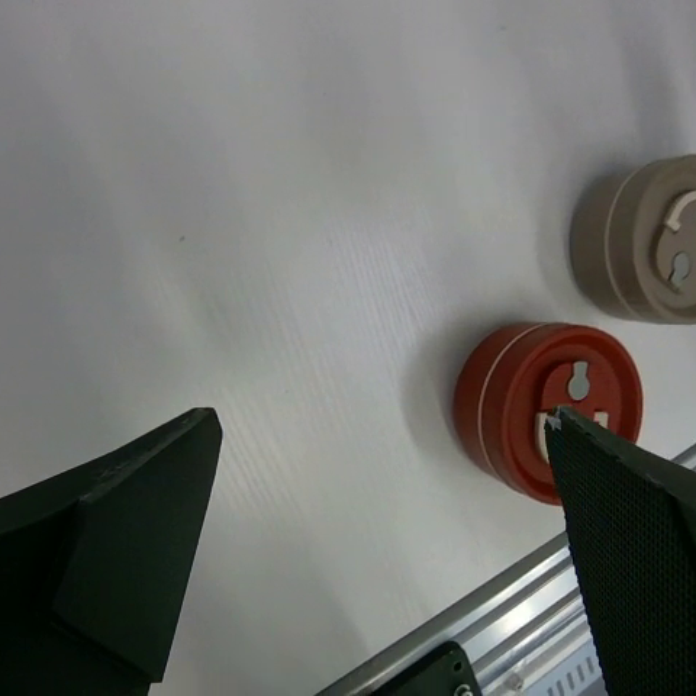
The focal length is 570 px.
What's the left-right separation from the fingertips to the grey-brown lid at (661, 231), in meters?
0.188 meters right, roughly.
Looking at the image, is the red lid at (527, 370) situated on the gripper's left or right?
Right, that's it.
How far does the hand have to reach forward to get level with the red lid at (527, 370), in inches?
About 5.1 inches, forward only.
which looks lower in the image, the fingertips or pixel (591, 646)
In the image, pixel (591, 646) appears lower than the fingertips.
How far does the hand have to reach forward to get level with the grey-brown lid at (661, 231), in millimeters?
About 221 millimeters along the axis.
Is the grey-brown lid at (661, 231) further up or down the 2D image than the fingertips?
The grey-brown lid at (661, 231) is further up in the 2D image.
